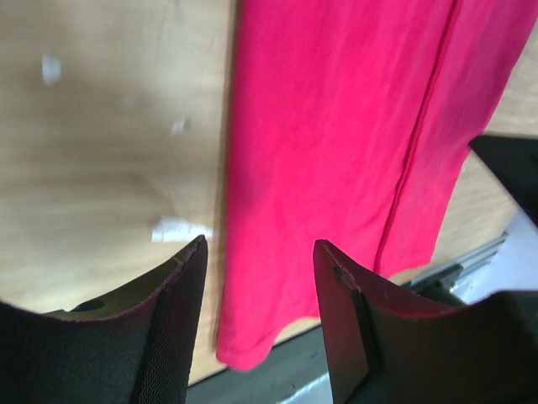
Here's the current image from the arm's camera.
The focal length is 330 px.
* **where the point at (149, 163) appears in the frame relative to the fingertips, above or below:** Above.
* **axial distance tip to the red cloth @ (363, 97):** 8 centimetres.
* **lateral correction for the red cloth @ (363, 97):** Right: 6 centimetres.
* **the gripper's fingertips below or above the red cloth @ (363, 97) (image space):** Below.
